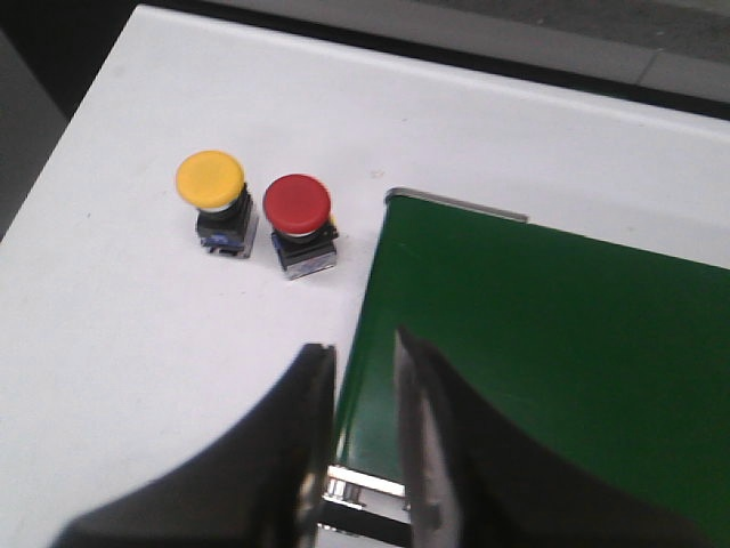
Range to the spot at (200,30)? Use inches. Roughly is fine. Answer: 18
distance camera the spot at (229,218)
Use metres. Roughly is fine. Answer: 0.34
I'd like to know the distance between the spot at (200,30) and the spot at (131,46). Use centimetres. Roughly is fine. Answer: 6
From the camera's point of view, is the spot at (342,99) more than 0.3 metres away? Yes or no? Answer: Yes
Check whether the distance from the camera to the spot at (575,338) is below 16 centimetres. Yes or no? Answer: No
